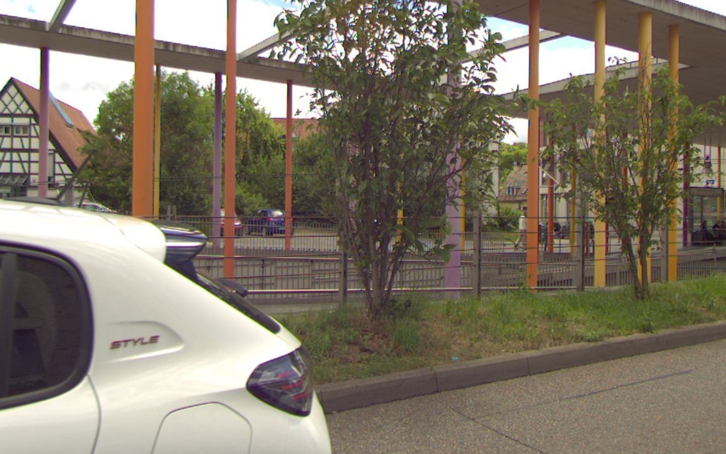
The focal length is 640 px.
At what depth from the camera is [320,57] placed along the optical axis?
5.69 metres

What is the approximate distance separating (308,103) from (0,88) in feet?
183

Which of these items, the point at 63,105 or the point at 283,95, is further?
the point at 63,105

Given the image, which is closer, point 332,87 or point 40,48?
point 332,87

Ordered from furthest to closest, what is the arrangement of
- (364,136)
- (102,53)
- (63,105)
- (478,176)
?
(63,105)
(102,53)
(478,176)
(364,136)

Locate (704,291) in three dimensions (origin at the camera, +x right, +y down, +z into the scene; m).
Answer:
(4.32, 0.77, 8.43)

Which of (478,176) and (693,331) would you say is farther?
(693,331)

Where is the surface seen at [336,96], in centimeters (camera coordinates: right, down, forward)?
(-26, -122, 620)

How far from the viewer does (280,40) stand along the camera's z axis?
20.0ft

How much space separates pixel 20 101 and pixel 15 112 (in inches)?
39.6

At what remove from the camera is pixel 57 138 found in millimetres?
53397

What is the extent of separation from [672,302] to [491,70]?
156 inches

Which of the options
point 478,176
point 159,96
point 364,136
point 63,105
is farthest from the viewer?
point 63,105

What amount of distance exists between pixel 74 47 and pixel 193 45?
3.91 meters

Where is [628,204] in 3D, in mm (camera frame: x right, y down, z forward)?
(3361, -277, 8321)

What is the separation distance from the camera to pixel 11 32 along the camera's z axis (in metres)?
18.5

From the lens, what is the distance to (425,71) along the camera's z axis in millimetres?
5452

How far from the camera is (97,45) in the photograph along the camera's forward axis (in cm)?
1990

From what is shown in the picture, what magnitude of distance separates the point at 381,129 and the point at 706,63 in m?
18.4

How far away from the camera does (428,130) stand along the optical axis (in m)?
6.16

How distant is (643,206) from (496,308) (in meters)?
2.96

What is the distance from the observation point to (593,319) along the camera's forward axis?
663 centimetres

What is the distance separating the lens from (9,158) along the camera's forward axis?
53.1 metres
